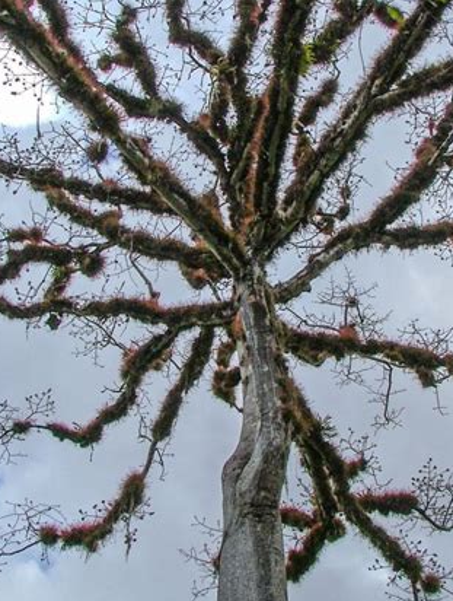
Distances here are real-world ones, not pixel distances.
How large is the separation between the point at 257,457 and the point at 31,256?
5377 mm

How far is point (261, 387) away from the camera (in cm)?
774

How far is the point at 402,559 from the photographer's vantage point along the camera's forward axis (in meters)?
10.0

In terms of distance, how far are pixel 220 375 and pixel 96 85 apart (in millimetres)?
4651

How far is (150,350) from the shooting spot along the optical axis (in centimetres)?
1071

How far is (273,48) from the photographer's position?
29.2 ft

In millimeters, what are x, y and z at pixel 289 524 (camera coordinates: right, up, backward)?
(934, -3328, -10810)

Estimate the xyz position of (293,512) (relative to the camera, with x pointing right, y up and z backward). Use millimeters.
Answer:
(1003, -3165, -10847)

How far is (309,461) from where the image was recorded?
10.3 meters

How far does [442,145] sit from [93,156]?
4863mm

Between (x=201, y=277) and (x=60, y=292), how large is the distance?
223cm

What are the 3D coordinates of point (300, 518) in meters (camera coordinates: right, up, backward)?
(1.10, -3.23, -10.77)

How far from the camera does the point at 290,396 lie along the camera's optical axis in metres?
8.80

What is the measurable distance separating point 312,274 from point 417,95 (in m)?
2.89

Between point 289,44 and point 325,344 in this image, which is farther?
point 325,344

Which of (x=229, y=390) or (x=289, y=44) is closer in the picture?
(x=289, y=44)

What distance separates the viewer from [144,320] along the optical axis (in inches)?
405

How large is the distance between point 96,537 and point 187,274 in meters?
4.12

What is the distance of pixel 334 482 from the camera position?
10291 mm

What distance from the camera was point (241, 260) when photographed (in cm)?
970

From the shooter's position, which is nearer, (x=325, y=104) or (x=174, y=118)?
(x=174, y=118)
